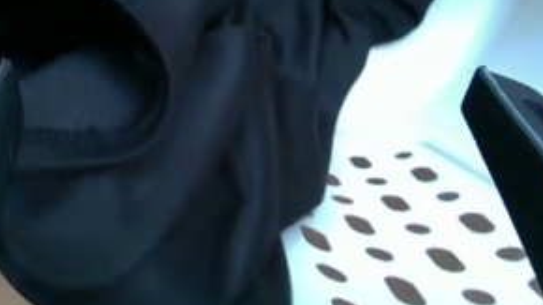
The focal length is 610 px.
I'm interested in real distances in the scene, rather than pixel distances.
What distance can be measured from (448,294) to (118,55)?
180 millimetres

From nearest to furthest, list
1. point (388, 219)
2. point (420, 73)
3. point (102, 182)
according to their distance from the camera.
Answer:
1. point (102, 182)
2. point (388, 219)
3. point (420, 73)

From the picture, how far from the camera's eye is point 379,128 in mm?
472

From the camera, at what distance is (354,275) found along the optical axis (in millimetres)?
272

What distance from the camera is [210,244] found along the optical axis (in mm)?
200

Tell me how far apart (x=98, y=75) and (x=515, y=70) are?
1.172ft

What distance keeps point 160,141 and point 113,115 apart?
1.7 centimetres

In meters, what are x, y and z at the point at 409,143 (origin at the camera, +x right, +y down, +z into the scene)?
(0.097, -0.007, 0.452)

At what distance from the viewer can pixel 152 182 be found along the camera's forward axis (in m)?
0.18

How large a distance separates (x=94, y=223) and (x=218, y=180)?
0.05 meters

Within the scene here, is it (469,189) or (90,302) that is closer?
(90,302)

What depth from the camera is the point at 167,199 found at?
0.18 meters

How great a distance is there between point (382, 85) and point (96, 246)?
352 mm

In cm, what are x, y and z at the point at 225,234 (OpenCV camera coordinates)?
(-1.6, 2.7, 20.4)

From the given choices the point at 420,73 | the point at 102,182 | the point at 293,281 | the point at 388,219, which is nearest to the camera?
the point at 102,182

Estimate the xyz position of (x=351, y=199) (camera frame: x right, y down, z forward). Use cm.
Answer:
(4.5, 2.7, 36.8)

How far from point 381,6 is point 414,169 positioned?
0.14 m

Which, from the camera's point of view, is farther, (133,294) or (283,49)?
(283,49)

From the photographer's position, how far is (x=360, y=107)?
0.48 meters

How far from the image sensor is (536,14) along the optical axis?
44.1cm

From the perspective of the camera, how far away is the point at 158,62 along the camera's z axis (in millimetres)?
182

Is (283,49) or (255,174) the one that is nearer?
(255,174)

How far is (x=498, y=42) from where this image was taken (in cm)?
47.0
